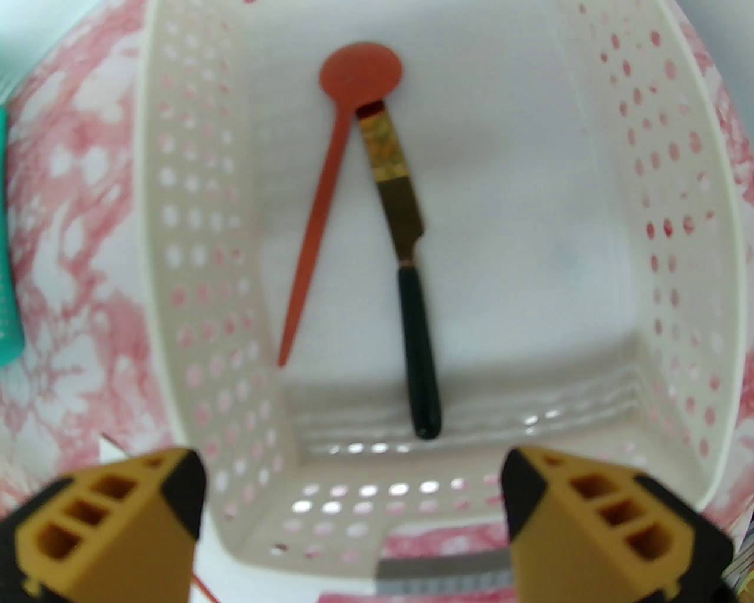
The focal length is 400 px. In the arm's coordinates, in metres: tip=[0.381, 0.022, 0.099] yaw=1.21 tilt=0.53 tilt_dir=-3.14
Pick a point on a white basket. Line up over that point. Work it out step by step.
White basket: at (195, 235)
Spot straight below the gripper: (400, 387)
Error right in the image ≈ -0.075 m
Error up in the image ≈ 0.070 m
Image right, in the arm's axes = (cos(yaw), sin(yaw)) = (cos(1.21), sin(1.21)) = (0.353, 0.936)
Image up, in the arm's axes = (-sin(yaw), cos(yaw)) = (-0.936, 0.353)
Move = error right · image right + error up · image up = -0.075 · (0.353, 0.936) + 0.070 · (-0.936, 0.353) = (-0.092, -0.045) m
Target = tip + move = (0.381, 0.022) + (-0.092, -0.045) = (0.289, -0.023) m
Distance to move = √((-0.092)² + (-0.045)²) = 0.102 m
Lined up to begin with (within 0.02 m)? 0.102 ≥ 0.02, so no
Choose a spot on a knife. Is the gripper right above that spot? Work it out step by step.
Knife: at (406, 259)
Spot straight below the gripper: (400, 387)
Error right in the image ≈ 0.004 m
Error up in the image ≈ 0.061 m
Image right, in the arm's axes = (cos(yaw), sin(yaw)) = (cos(1.21), sin(1.21)) = (0.353, 0.936)
Image up, in the arm's axes = (-sin(yaw), cos(yaw)) = (-0.936, 0.353)
Move = error right · image right + error up · image up = 0.004 · (0.353, 0.936) + 0.061 · (-0.936, 0.353) = (-0.056, 0.025) m
Target = tip + move = (0.381, 0.022) + (-0.056, 0.025) = (0.325, 0.047) m
Distance to move = √((-0.056)² + 0.025²) = 0.061 m
Lined up (within 0.02 m)? 0.061 ≥ 0.02, so no
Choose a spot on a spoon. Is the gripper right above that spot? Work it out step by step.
Spoon: at (321, 205)
Spot straight below the gripper: (400, 387)
Error right in the image ≈ -0.037 m
Error up in the image ≈ 0.089 m
Image right, in the arm's axes = (cos(yaw), sin(yaw)) = (cos(1.21), sin(1.21)) = (0.353, 0.936)
Image up, in the arm's axes = (-sin(yaw), cos(yaw)) = (-0.936, 0.353)
Move = error right · image right + error up · image up = -0.037 · (0.353, 0.936) + 0.089 · (-0.936, 0.353) = (-0.096, -0.003) m
Target = tip + move = (0.381, 0.022) + (-0.096, -0.003) = (0.285, 0.019) m
Distance to move = √((-0.096)² + (-0.003)²) = 0.096 m
Lined up (within 0.02 m)? 0.096 ≥ 0.02, so no
